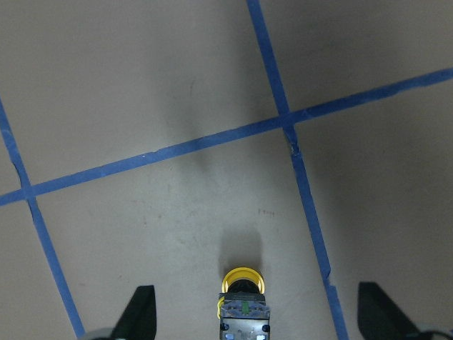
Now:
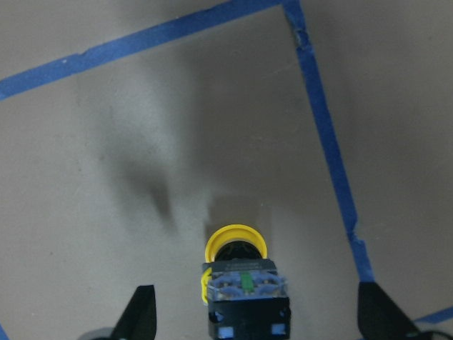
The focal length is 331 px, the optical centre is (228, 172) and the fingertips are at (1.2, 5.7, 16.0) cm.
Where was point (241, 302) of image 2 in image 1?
[240, 319]
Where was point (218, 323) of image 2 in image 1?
[225, 330]
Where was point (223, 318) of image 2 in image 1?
[228, 328]
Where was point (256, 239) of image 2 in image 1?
[256, 279]
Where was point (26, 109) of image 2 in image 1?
[117, 183]
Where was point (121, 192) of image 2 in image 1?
[170, 239]
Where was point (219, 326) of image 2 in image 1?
[225, 333]
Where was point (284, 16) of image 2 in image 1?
[283, 134]
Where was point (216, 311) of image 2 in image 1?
[224, 323]
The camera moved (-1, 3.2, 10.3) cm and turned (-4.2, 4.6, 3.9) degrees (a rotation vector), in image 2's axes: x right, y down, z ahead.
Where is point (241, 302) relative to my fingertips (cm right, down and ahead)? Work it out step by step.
In image 1: (240, 319)
Lens distortion: small
With the camera's turn undone = (240, 319) rotated by (4.2, -4.6, -3.9) degrees = (222, 290)
Shift in x = 222 − 241 = -19 px
Pixels from centre = 222 − 228 = -6 px
Depth = (focal length × move right − pixels from centre × move ahead) ÷ shift = (331 × (-1) − (-6) × 10.3) ÷ (-19) = (-331 − (-61.8)) ÷ (-19) = -269.2 ÷ (-19) = 14.2 cm
Right of the camera = (x − centre x) × depth ÷ focal length = (241 − 228) × 14.2 ÷ 331 = 0.6 cm
Down from the camera = (y − centre y) × depth ÷ focal length = (302 − 172) × 14.2 ÷ 331 = 5.6 cm
From the fingertips = (right, down, depth) − fingertips = (0.6, 5.6, 14.2) − (1.2, 5.7, 16.0) = (-0.6, -0.1, -1.8) cm
If I closed now, would that point be between the fingertips? yes
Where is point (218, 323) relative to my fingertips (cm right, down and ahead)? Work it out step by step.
In image 1: (225, 330)
Lens distortion: small
With the camera's turn undone = (225, 330) rotated by (4.2, -4.6, -3.9) degrees = (209, 302)
Shift in y = 302 − 323 = -21 px
Pixels from centre = 302 − 172 = 130 px
Depth = (focal length × move down − pixels from centre × move ahead) ÷ shift = (331 × 3.2 − 130 × 10.3) ÷ (-21) = (1059.2 − 1339) ÷ (-21) = -279.8 ÷ (-21) = 13.3 cm
Right of the camera = (x − centre x) × depth ÷ focal length = (218 − 228) × 13.3 ÷ 331 = -0.4 cm
Down from the camera = (y − centre y) × depth ÷ focal length = (323 − 172) × 13.3 ÷ 331 = 6.1 cm
From the fingertips = (right, down, depth) − fingertips = (-0.4, 6.1, 13.3) − (1.2, 5.7, 16.0) = (-1.6, 0.4, -2.7) cm
If I closed now, would that point be between the fingertips? maybe
